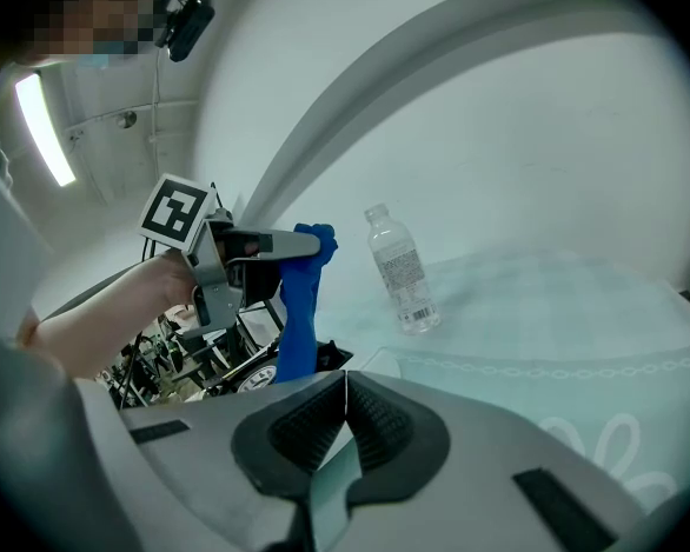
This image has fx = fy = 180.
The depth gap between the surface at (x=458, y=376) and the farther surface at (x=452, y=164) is 11.5 inches.
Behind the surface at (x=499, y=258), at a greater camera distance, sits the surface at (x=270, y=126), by 10.4 inches.
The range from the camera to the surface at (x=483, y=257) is 18.1 inches.
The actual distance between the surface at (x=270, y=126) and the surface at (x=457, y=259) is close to 38.7 inches.
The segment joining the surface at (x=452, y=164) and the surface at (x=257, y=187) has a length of 37.8 inches.
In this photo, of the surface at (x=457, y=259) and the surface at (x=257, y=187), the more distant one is the surface at (x=257, y=187).
